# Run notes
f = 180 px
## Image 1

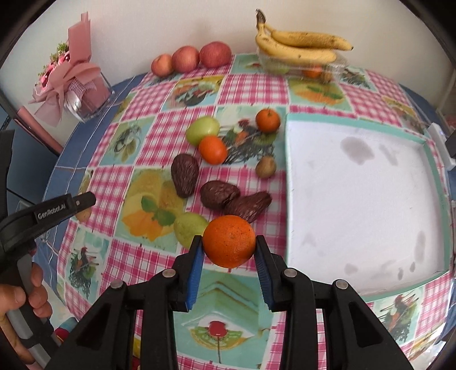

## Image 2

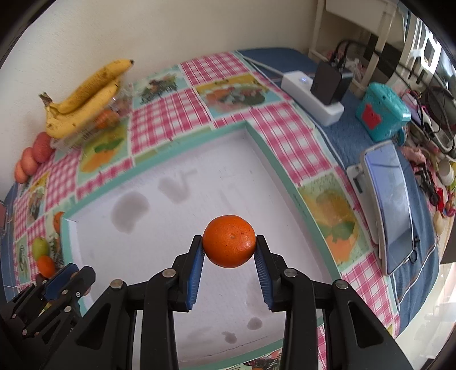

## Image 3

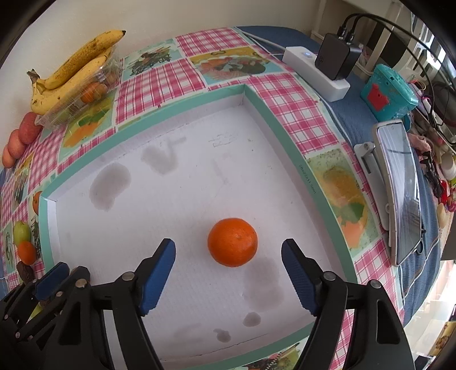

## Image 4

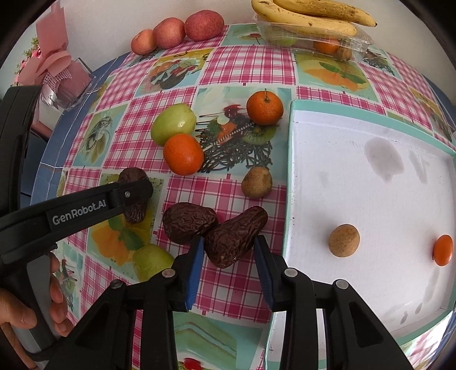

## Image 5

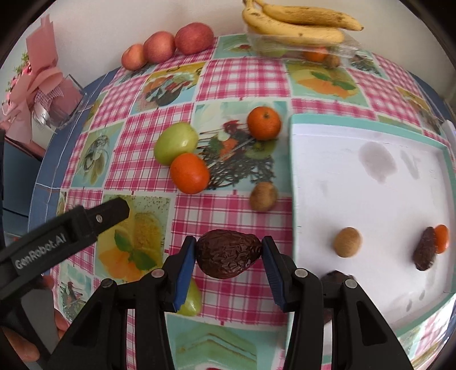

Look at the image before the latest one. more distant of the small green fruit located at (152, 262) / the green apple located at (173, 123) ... The green apple
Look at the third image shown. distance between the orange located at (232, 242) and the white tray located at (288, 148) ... 9.3 cm
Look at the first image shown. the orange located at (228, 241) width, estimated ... 3.5 cm
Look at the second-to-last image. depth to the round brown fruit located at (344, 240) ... 10.4 cm
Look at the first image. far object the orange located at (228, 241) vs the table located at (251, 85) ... The table
